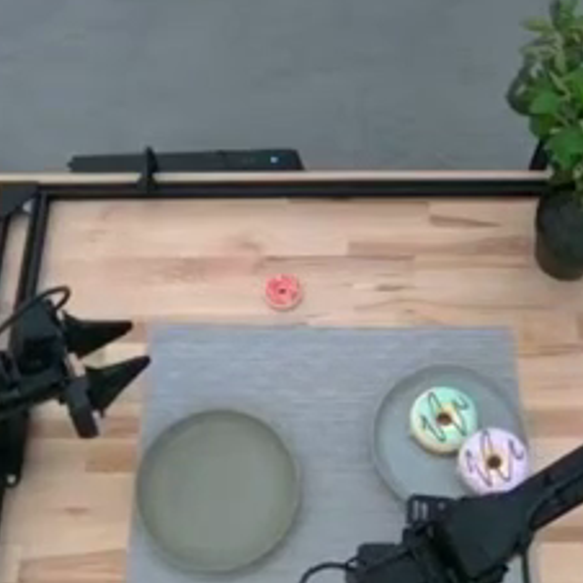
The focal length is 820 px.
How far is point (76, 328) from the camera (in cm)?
92.3
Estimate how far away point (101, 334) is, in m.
0.939
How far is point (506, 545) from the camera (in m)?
0.710
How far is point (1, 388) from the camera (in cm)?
85.2
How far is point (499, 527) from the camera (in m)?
0.716
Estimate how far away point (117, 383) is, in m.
0.891
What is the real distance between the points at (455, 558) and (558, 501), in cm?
10.8
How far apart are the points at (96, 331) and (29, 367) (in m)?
0.103
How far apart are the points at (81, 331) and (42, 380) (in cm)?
8.2
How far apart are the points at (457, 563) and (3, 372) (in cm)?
49.8
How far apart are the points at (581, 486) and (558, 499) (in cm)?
2.3
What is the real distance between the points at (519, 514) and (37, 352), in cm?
50.0
